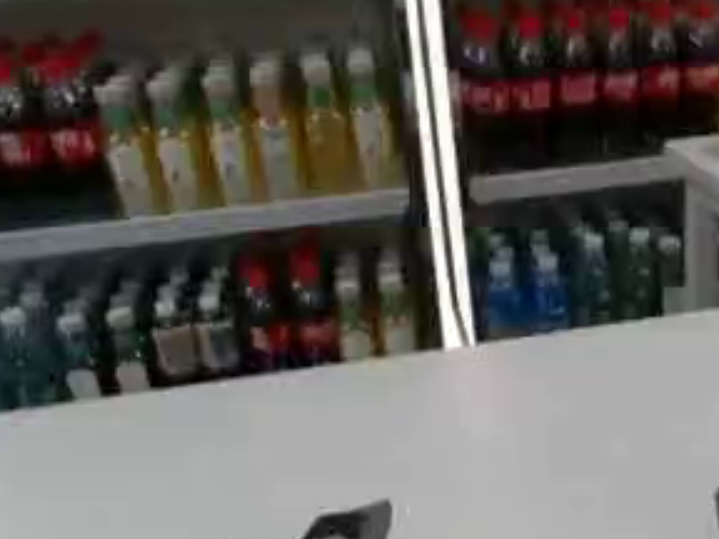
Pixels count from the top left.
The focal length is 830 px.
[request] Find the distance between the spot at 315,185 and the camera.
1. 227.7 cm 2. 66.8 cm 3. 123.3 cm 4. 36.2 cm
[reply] 3.
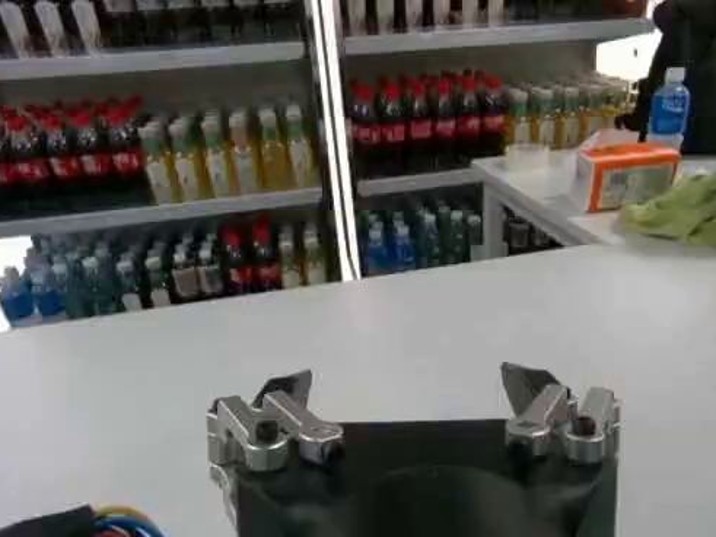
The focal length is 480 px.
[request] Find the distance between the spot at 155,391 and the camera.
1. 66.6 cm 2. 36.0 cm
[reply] 2.
